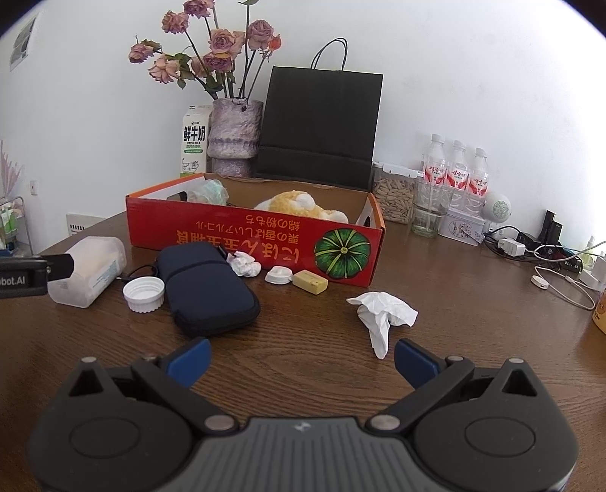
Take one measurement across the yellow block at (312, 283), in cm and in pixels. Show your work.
True span ≈ 3.7 cm
Endpoints: (292, 274), (326, 289)
Span in pixels = sqrt((326 - 292)^2 + (289 - 274)^2) = 37 px
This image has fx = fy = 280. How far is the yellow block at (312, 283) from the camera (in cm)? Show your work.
Depth = focal length * true span / span in pixels = 280 * 3.7 / 37 = 28.0 cm
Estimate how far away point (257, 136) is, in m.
0.592
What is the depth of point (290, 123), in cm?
54.2
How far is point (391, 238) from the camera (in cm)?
47.7
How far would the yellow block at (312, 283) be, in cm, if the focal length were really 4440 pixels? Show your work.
Depth = focal length * true span / span in pixels = 4440 * 3.7 / 37 = 444.0 cm
